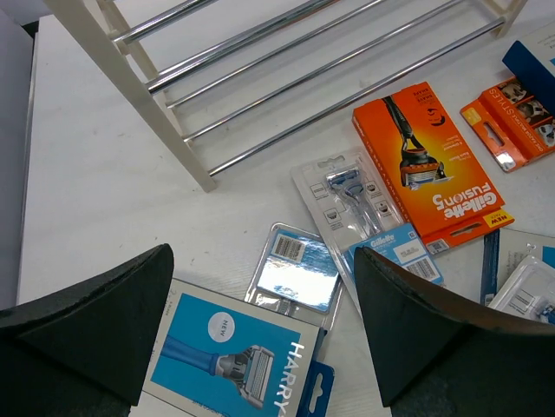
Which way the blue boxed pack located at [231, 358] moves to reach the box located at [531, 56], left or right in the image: right.
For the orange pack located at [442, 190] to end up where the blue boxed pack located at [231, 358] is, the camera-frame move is 22.6 cm to the left, 16.2 cm down and 5.4 cm back.
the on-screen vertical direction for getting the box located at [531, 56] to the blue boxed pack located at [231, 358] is down
